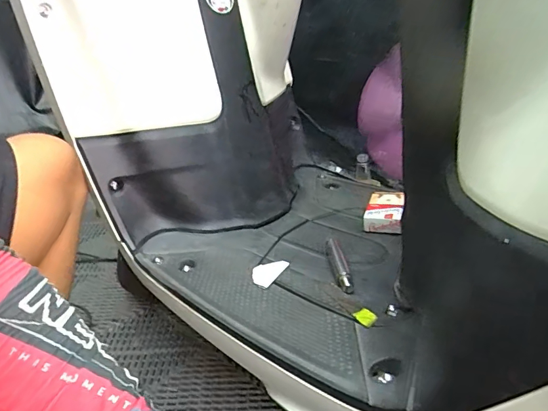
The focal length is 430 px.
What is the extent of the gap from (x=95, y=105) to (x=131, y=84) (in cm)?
5.8

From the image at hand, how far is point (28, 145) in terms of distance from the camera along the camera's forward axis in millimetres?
534

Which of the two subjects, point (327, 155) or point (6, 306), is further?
point (327, 155)

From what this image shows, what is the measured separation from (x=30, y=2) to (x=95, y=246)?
799 millimetres

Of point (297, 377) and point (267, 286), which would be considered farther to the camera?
point (267, 286)

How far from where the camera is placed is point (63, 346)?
11.78 inches

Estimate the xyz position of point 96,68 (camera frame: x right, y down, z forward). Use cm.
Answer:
(-24.3, -18.7, 57.8)

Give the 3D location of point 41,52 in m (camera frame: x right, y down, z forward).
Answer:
(-0.309, -0.203, 0.559)

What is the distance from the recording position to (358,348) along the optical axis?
41.8 cm

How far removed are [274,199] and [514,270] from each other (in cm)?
48.4

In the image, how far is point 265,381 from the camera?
45.7 centimetres

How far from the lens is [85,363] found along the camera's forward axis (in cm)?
29.9

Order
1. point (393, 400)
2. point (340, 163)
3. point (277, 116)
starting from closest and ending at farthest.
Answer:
point (393, 400), point (277, 116), point (340, 163)

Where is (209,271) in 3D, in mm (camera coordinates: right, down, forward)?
(-89, 90, 583)

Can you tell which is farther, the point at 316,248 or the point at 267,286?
the point at 316,248

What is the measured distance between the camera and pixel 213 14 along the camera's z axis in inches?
23.86

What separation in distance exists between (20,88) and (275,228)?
6.200ft

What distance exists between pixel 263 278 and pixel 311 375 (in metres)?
0.18

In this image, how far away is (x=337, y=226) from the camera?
0.68 metres

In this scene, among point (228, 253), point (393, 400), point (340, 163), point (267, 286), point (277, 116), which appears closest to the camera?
point (393, 400)

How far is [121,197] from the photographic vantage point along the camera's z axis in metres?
0.62

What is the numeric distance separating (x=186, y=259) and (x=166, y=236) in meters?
0.07

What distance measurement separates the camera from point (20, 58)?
6.430ft
